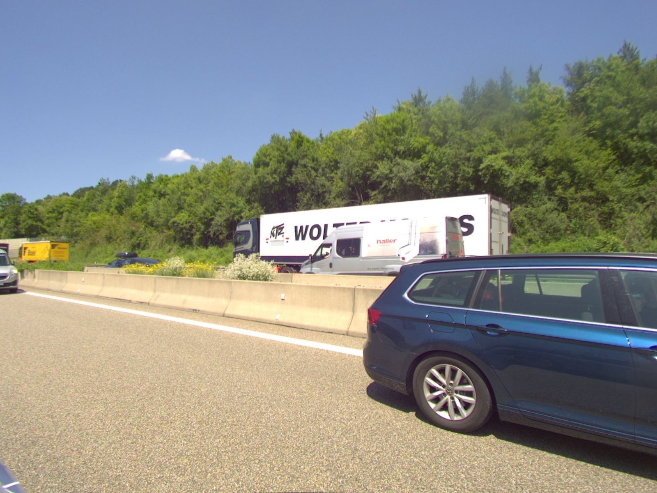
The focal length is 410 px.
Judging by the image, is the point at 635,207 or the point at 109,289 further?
the point at 635,207

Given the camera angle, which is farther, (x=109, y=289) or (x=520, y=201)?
(x=520, y=201)

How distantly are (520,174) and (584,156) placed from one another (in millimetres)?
5963

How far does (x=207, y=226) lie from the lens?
5503cm

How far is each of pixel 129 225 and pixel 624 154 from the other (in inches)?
2904

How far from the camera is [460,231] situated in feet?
46.2

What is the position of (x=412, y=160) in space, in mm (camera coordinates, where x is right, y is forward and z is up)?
(8471, 42130, 8421)

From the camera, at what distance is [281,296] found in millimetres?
8471

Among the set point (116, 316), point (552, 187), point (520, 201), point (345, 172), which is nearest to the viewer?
point (116, 316)

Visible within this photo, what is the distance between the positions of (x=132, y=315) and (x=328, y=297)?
5.22 meters

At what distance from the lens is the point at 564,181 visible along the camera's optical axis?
100 ft

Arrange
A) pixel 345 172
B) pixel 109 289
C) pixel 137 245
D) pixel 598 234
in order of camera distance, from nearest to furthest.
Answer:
pixel 109 289 → pixel 598 234 → pixel 345 172 → pixel 137 245

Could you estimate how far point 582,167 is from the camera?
3002cm

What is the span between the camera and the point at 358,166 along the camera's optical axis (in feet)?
142

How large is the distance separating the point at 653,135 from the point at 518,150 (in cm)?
831

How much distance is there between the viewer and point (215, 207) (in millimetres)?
54973

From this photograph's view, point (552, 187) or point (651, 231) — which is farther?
point (552, 187)

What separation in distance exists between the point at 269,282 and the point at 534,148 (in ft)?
95.4

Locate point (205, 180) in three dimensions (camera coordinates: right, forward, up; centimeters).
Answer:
(-1937, 6323, 1009)

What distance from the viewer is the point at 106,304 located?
12.1 m

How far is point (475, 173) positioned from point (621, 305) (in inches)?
1290

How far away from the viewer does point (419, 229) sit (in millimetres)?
15028

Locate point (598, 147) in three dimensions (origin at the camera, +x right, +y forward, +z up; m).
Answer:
(19.42, 30.85, 6.95)
